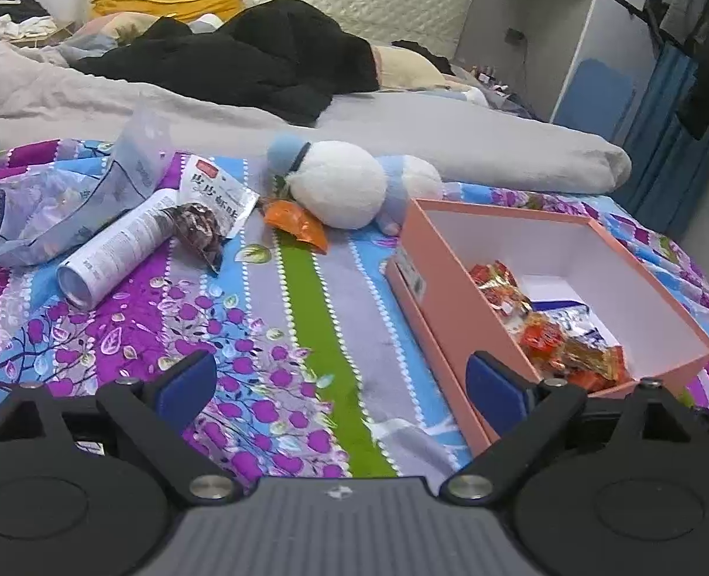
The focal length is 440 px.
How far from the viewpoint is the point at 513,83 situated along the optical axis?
84.54 inches

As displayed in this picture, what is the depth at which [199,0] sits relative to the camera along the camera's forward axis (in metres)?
1.374

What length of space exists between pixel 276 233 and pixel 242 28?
605 millimetres

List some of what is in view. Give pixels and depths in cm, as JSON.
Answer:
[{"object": "canister", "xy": [115, 247], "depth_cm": 42.5}, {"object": "orange packet", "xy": [298, 225], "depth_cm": 58.1}, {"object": "white snack bag", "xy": [218, 198], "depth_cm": 56.8}]

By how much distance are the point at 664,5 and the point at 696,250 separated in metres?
1.496

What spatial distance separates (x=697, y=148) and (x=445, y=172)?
2131 mm

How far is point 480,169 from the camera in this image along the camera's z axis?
0.834 m

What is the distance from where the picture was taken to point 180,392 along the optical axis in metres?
0.109

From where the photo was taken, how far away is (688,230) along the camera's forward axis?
208.4 cm

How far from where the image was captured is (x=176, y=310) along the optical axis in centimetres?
44.5

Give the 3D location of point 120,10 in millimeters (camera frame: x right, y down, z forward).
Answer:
(-924, -1078, 1288)

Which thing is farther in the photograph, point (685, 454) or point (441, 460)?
point (441, 460)

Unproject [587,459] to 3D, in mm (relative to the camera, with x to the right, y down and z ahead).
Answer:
(40, 30, 64)

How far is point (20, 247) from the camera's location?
0.372 meters

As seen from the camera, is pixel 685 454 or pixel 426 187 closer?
pixel 685 454

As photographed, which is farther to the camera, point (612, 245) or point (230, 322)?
point (612, 245)

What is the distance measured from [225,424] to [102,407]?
0.285 metres

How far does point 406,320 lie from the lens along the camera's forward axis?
518mm
